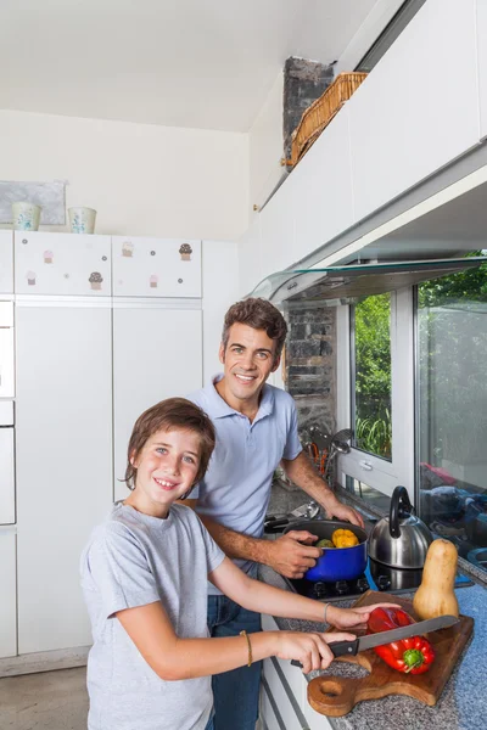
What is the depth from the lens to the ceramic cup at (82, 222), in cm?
281.1
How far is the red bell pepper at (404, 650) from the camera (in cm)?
95.9
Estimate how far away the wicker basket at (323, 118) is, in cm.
168.5
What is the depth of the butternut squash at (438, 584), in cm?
111.7
